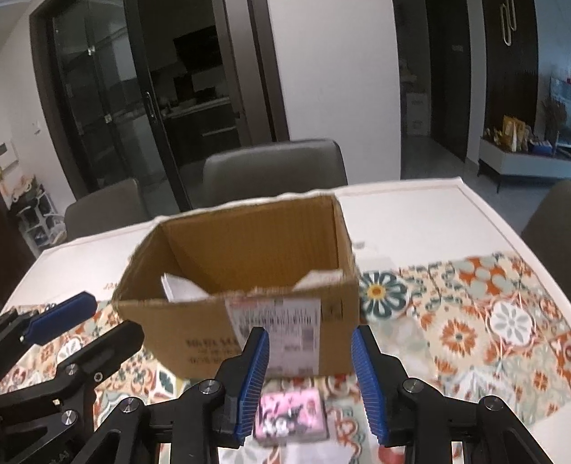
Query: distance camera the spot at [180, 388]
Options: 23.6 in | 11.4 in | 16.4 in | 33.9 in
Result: 11.4 in
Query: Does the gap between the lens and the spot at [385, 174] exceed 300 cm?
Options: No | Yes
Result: No
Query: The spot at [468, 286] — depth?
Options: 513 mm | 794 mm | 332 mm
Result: 332 mm
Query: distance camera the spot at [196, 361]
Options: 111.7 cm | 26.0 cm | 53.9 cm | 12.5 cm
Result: 26.0 cm
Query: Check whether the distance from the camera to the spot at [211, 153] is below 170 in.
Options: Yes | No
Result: Yes
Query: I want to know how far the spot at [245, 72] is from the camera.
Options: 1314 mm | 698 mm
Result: 1314 mm
